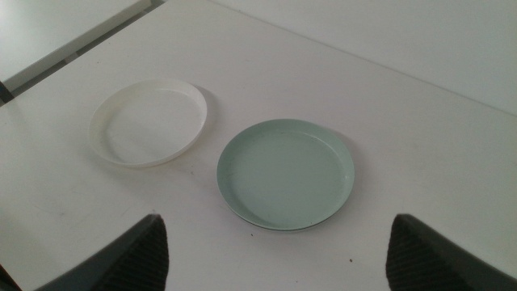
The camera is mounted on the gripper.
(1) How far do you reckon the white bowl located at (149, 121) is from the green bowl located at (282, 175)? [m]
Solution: About 0.240 m apart.
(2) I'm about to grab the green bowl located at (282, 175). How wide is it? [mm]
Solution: Close to 188 mm.
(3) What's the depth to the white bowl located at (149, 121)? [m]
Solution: Approximately 0.597 m.
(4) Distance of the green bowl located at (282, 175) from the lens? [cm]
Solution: It's about 51.5 cm away.
